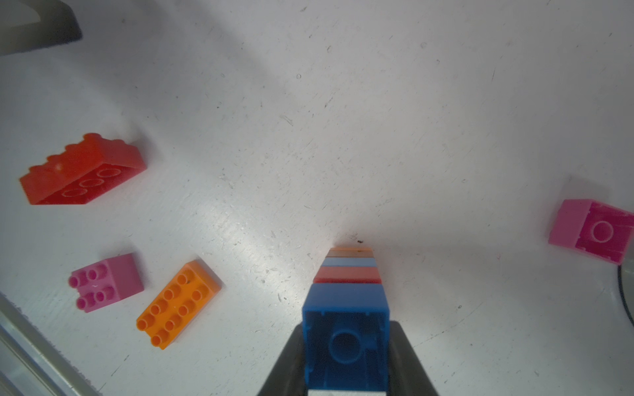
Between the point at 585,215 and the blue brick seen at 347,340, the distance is 17.9 cm.
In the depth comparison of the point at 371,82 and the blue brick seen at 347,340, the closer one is the blue brick seen at 347,340.
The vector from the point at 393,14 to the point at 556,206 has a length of 17.8 cm.
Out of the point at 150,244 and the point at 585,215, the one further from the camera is the point at 150,244.
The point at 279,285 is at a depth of 17.7 cm.
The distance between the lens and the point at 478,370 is 16.8 cm.
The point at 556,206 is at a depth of 16.1 cm.
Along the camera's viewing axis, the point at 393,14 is 16.5 cm out.
